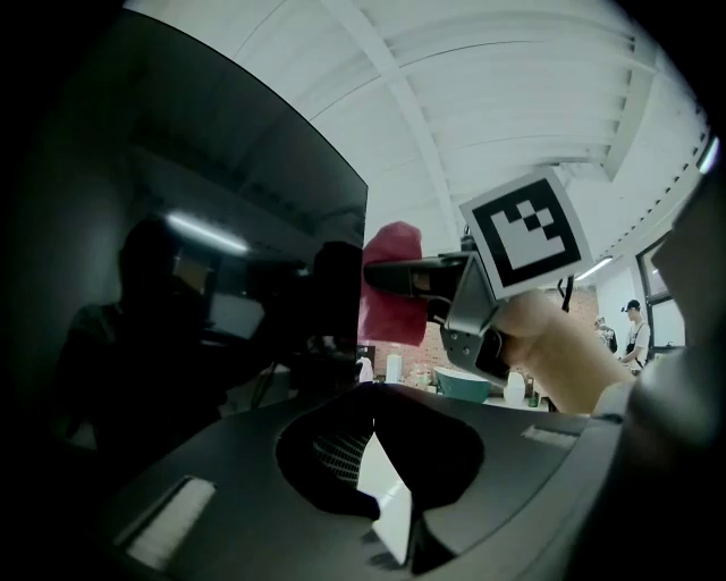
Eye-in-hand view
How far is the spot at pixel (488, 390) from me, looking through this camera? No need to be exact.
241 cm
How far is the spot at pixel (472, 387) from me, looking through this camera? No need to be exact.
248 cm
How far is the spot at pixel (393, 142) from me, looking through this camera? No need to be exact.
112 cm
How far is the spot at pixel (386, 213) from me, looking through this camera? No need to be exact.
209 cm
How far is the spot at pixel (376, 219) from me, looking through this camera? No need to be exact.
223 cm
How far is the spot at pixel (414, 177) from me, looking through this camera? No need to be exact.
147 cm
